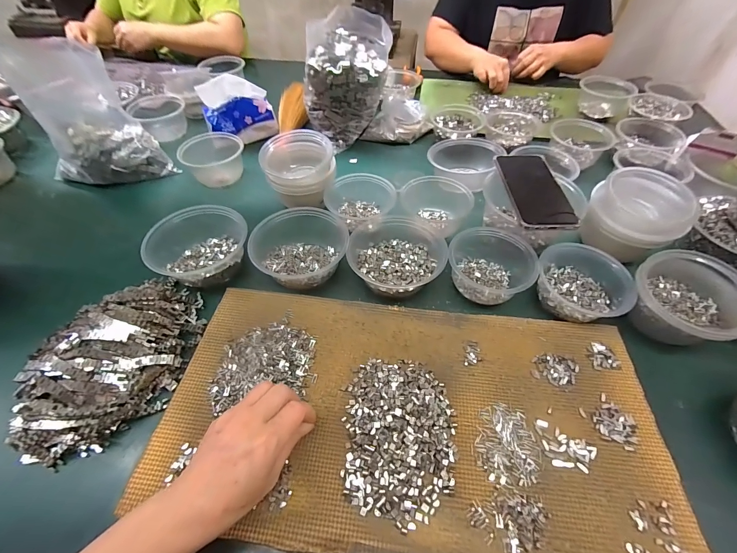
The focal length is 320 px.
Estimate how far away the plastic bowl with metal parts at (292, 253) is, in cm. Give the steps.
Opposite edges: (247, 245), (347, 245)
Actual span ≈ 14.8 cm
Span in the image = 347 - 247 = 100 px
Distance = focal length * actual span / span in the image = 320 * 14.8 / 100 = 47.4 cm
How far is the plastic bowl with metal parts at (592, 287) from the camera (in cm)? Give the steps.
Opposite edges: (536, 282), (635, 282)
Actual span ≈ 13.3 cm
Span in the image = 635 - 536 = 99 px
Distance = focal length * actual span / span in the image = 320 * 13.3 / 99 = 43.0 cm
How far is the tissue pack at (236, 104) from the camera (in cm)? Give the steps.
Opposite edges: (222, 74), (249, 144)
Actual span ≈ 15.7 cm
Span in the image = sqrt((249 - 222)^2 + (144 - 74)^2) = 75 px
Distance = focal length * actual span / span in the image = 320 * 15.7 / 75 = 67.0 cm
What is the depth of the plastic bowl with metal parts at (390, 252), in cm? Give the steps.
Opposite edges: (346, 256), (448, 256)
Actual span ≈ 14.9 cm
Span in the image = 448 - 346 = 102 px
Distance = focal length * actual span / span in the image = 320 * 14.9 / 102 = 46.7 cm
